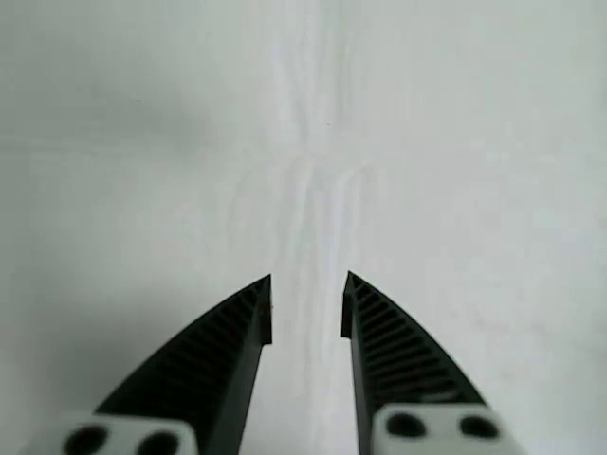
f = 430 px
Is the camera closer to the point at x=210, y=332 than to the point at x=263, y=62?
Answer:
yes
Camera-to-point at x=65, y=181 range?
Answer:
22.6 centimetres
So how far away from us is the point at x=178, y=43 in this picture?
Answer:
20.7 centimetres
Tell me how far into the scene the point at x=335, y=244 sits, measured from the camera.
Answer:
22.1 centimetres
Depth check: which is nearer the camera, the point at x=132, y=431 or the point at x=113, y=140?
Answer:
the point at x=132, y=431
